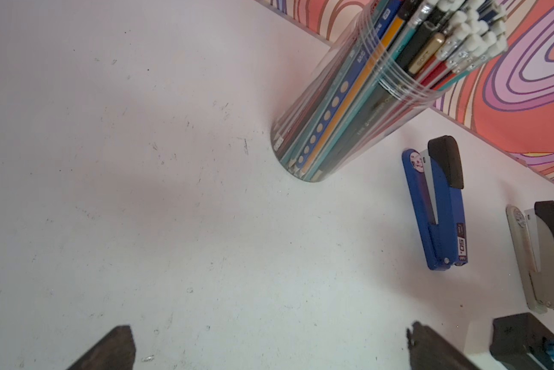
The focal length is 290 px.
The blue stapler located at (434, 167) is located 33.6 centimeters from the end effector's fingertips.
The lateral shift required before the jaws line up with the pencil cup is 6.8 centimeters to the right.
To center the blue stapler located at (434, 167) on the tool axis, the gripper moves 20.4 centimeters to the right and 5.8 centimeters down.
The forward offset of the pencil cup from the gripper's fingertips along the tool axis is 14.9 centimeters.
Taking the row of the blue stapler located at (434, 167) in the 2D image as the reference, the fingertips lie below it.
